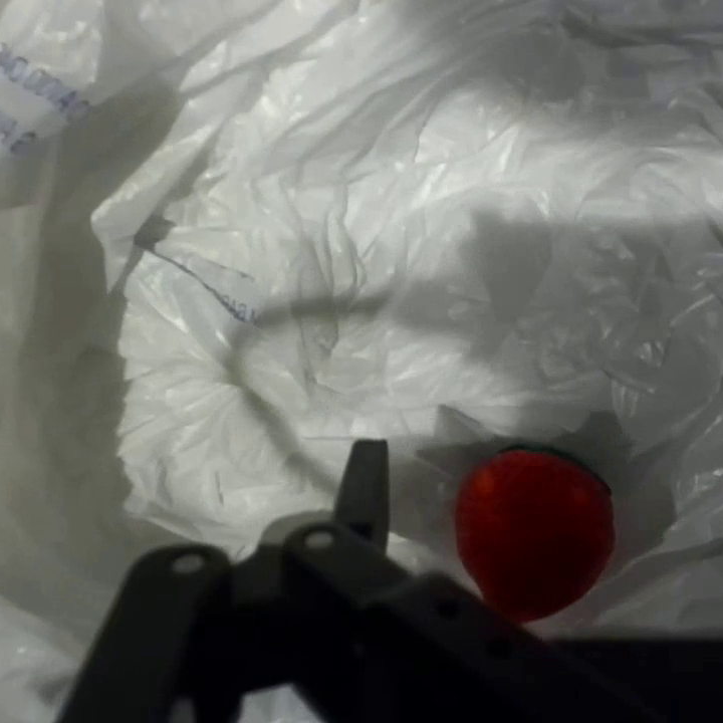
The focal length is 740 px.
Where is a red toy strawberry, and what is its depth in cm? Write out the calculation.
Position in the image: (535, 536)
Opposite edges: (491, 457), (581, 597)
Size in pixels = √((581 − 491)² + (597 − 457)²) = 166 px
Actual size ≈ 4.7 cm
Depth = focal length × actual size ÷ size in pixels = 740 × 4.7 ÷ 166 = 21.0 cm
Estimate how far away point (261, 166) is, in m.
0.198
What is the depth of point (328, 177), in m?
0.199
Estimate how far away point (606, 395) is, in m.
0.220
